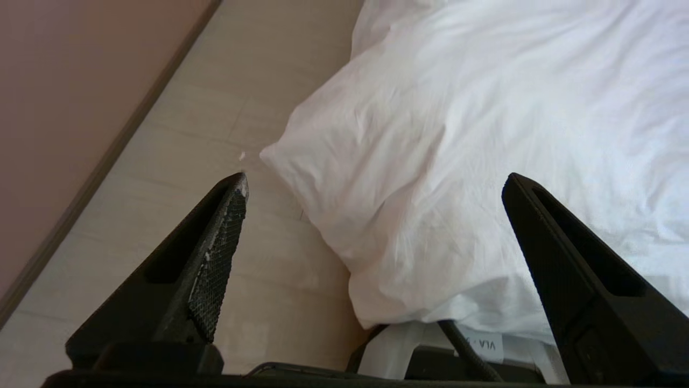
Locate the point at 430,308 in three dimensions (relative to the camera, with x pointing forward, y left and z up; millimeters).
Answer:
(555, -132, -176)

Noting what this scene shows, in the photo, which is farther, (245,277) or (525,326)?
(245,277)

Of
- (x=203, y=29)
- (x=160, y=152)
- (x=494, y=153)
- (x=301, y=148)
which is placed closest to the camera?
(x=494, y=153)

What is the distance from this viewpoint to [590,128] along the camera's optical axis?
1.643 feet

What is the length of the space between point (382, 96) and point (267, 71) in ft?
2.972

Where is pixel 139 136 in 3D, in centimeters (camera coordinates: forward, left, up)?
(105.9, 64.1, 18.7)

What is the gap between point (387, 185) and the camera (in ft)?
1.834

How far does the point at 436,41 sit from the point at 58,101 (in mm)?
836

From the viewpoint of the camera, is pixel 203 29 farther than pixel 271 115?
Yes

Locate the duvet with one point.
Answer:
(484, 134)

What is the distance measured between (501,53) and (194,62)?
1.102 metres

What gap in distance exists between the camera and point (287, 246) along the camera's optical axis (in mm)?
984

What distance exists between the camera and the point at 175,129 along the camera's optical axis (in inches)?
43.17

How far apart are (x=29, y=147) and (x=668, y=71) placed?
4.147 ft

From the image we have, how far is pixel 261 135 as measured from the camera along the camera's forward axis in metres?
1.150

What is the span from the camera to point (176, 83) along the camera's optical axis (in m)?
1.186

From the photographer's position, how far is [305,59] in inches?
54.56

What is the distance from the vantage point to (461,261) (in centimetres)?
51.6
